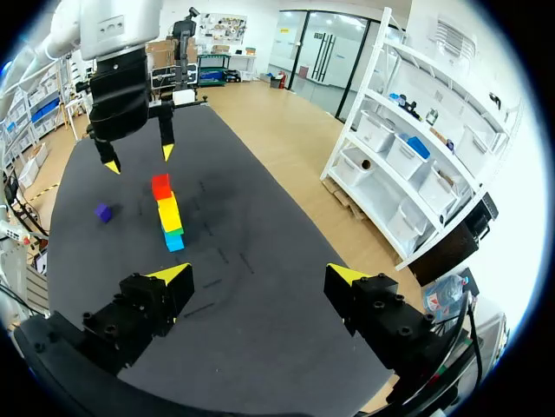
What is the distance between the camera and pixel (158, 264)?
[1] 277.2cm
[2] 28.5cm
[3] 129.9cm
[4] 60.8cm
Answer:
2
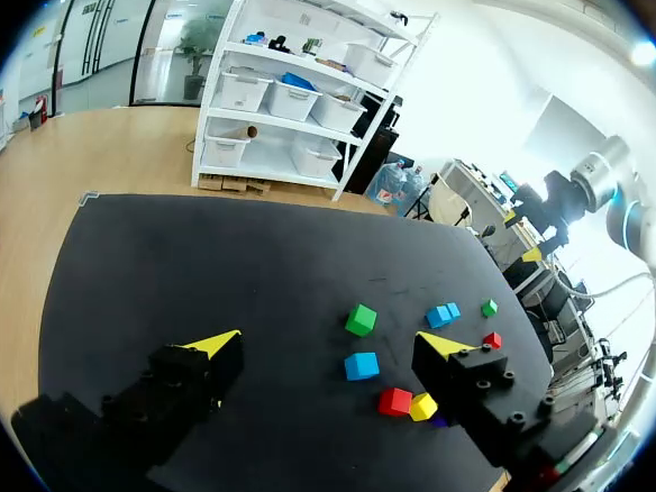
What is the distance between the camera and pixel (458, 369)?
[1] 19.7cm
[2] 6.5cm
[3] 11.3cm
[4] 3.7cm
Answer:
2
